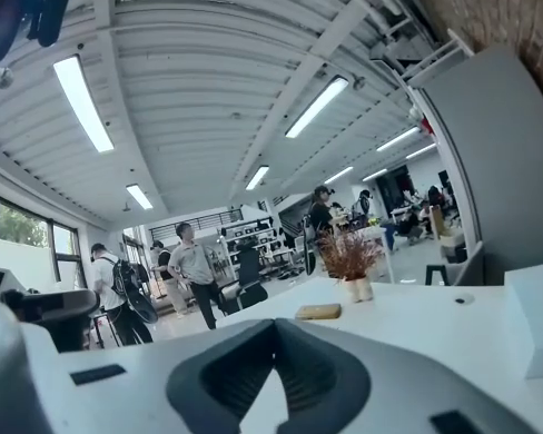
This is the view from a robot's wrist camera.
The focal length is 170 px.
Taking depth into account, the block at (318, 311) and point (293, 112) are 2.87 m apart.
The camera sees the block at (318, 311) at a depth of 0.47 m.
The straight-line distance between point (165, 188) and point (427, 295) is 4.32 m.
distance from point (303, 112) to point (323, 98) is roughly 0.34 m
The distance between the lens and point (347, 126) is 3.23 m.
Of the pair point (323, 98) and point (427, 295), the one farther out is point (323, 98).
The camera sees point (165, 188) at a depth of 3.47 m.
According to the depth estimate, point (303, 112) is 2.08 m from the camera.
